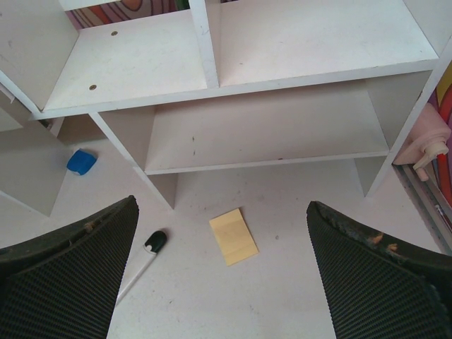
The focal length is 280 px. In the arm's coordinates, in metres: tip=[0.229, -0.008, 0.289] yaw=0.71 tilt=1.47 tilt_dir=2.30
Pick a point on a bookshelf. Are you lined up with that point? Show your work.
Bookshelf: at (282, 42)
Going straight down, the gripper lands at: (261, 298)
Error right in the picture ≈ 0.050 m
Error up in the picture ≈ 0.186 m
Picture right, in the arm's axes = (cos(yaw), sin(yaw)) = (cos(0.71), sin(0.71)) = (0.758, 0.652)
Picture up, in the arm's axes = (-sin(yaw), cos(yaw)) = (-0.652, 0.758)
Move = error right * picture right + error up * picture up = 0.050 * (0.758, 0.652) + 0.186 * (-0.652, 0.758) = (-0.083, 0.174) m
New position = tip + move = (0.229, -0.008) + (-0.083, 0.174) = (0.146, 0.166) m
Distance to move = sqrt((-0.083)^2 + 0.174^2) = 0.193 m
Lined up (within 0.02 m)? 0.193 >= 0.02, so no
